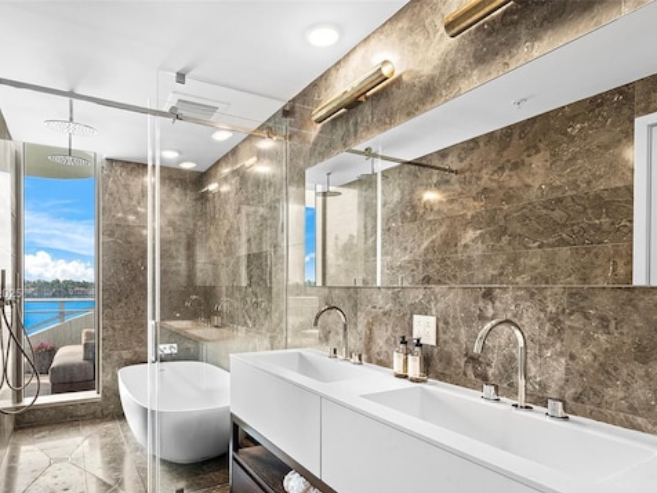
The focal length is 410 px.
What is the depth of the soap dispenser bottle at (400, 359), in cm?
180.5
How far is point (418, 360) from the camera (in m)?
1.733
